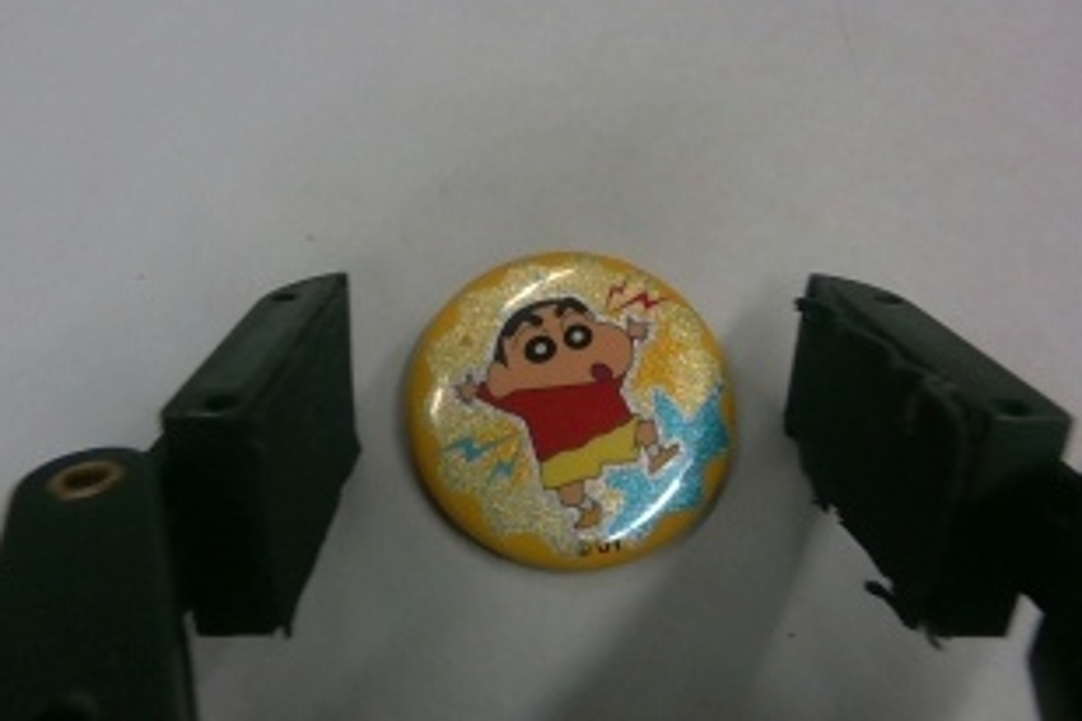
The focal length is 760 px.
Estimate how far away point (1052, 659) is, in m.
0.06
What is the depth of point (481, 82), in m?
0.13
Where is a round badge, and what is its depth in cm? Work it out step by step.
Location: (572, 435)
Endpoints: (415, 430), (727, 391)
Span in pixels = sqrt((727 - 415)^2 + (430 - 391)^2) = 314 px
Physical span ≈ 4.3 cm
Depth = focal length * physical span / span in pixels = 760 * 4.3 / 314 = 10.4 cm
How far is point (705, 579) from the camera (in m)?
0.10
